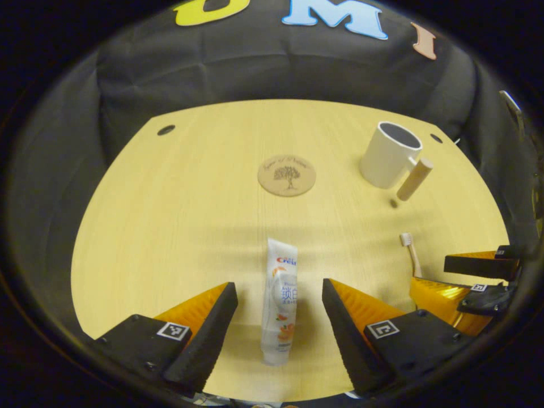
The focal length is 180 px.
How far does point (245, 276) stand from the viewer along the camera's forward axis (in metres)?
0.19

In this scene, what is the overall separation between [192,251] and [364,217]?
0.24m

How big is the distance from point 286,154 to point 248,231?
0.18 m

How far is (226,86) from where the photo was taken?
0.58 metres

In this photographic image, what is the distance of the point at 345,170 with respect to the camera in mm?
296

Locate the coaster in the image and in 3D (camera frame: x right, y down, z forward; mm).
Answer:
(287, 174), at (24, -53, 283)

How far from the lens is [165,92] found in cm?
55.4

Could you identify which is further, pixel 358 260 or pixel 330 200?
pixel 330 200

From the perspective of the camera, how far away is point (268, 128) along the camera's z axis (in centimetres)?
37.8

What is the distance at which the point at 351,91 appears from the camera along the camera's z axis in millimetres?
571

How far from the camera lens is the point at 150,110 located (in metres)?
0.62

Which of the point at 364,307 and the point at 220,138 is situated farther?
the point at 220,138

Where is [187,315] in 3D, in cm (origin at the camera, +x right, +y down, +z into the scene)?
(-5.4, 7.8, 8.4)

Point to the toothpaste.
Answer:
(280, 300)

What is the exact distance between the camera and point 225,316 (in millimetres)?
105

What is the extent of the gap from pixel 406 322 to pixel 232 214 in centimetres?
23.3

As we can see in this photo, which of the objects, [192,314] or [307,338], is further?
[307,338]

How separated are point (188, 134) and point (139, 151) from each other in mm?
145

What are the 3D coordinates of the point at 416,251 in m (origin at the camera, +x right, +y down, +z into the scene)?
(0.217, 0.080, 0.201)
